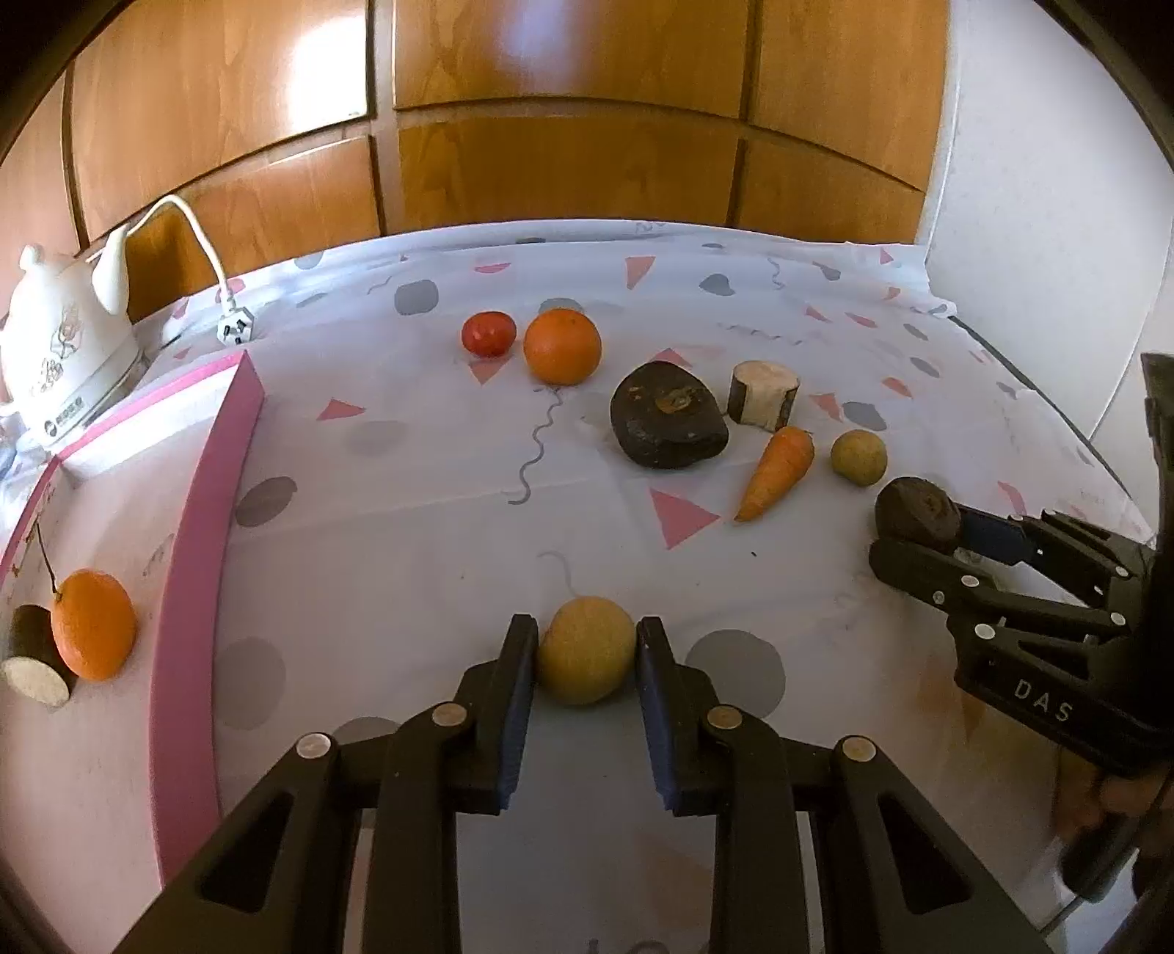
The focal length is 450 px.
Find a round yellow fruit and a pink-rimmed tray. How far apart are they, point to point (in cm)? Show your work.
Round yellow fruit: pixel (585, 651), depth ≈ 10.2 cm
Pink-rimmed tray: pixel (198, 514), depth ≈ 11.3 cm
Gap in the image plane ≈ 13.7 cm
Depth gap = 11.3 − 10.2 = 1.1 cm
Distance = √(gap in the image plane² + depth gap²) = √(13.7² + 1.1²) = 13.7 cm
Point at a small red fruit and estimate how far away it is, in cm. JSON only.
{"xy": [488, 334], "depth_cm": 22.3}
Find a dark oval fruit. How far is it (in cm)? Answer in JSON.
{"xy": [665, 423], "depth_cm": 16.6}
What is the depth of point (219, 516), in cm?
13.0
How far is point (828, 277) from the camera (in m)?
0.335
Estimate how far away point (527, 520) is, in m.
0.152
